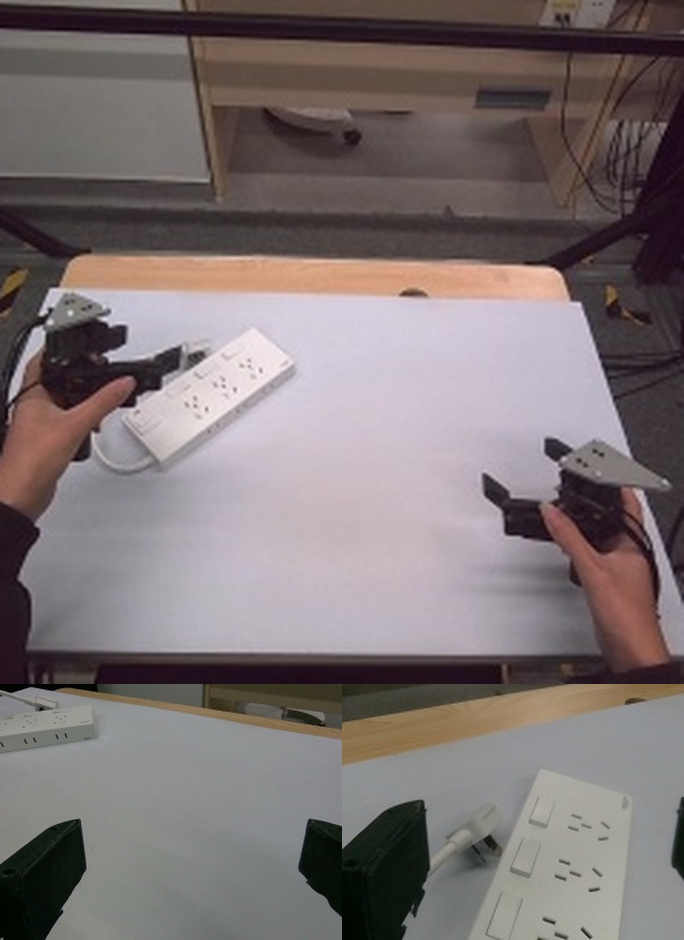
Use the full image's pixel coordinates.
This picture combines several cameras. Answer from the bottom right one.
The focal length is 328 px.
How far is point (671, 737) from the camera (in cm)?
38.8
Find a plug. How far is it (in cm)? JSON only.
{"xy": [483, 836], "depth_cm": 22.5}
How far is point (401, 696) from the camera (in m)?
1.46
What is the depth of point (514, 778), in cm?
31.3
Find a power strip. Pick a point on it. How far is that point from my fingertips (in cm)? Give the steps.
Where the fingertips would meet: at (543, 820), depth ≈ 11.4 cm
Power strip: at (556, 889), depth ≈ 21.3 cm
Ahead = object depth - fingertip depth = 21.3 - 11.4 = 9.9 cm
Right of the fingertips ≈ 1.7 cm
Down from the fingertips ≈ 5.2 cm
Total distance = sqrt(ahead^2 + right^2 + down^2) = sqrt(9.9^2 + 1.7^2 + 5.2^2) = 11.3 cm
